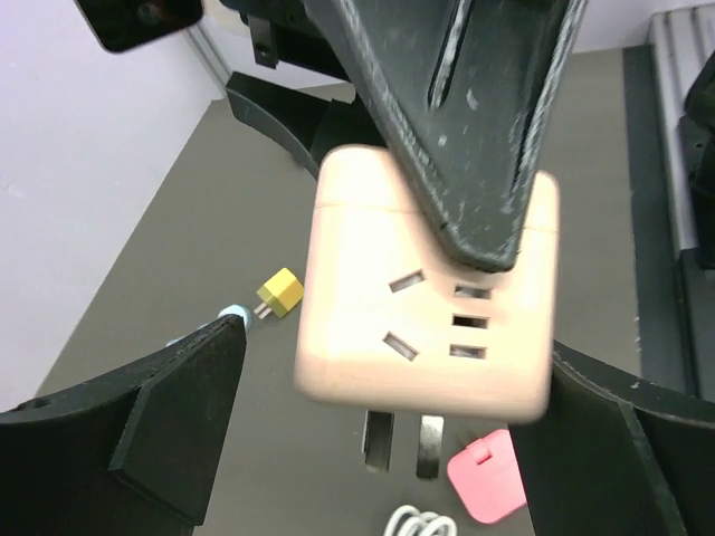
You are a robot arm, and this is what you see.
If I'm looking through this camera, how far away is the surface at 75,309?
[A] 63.3 centimeters [B] 32.6 centimeters [C] 16.8 centimeters
A
What's the depth of the surface at 693,77 in this frame?
[A] 32.9 centimeters [B] 51.9 centimeters
B
Give me the range from the camera to the surface at 137,433.
[A] 4.4 centimeters [B] 8.1 centimeters
B
